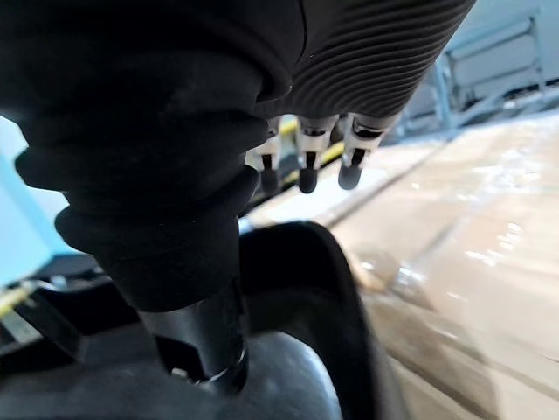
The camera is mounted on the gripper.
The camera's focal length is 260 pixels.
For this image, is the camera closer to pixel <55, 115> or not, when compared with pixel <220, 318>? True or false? True
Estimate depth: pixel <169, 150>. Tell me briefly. Close to 2.0in.
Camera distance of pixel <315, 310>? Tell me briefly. Roughly 6.7in.
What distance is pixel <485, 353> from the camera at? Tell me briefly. Approximately 4.9in.
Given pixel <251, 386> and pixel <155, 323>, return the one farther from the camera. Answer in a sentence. Pixel <251, 386> is deeper.
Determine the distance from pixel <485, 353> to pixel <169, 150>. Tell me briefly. Close to 6.4in.
